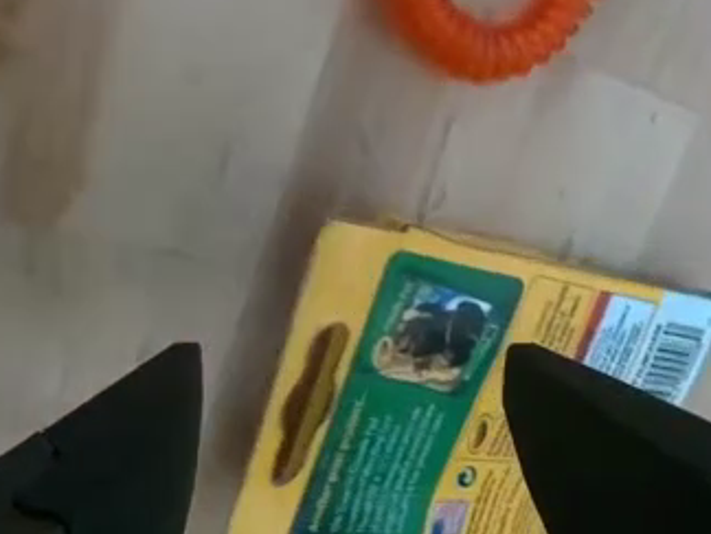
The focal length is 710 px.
Fingertips to the green label at (429, 423): how far (millimeters)?
About 43 millimetres.
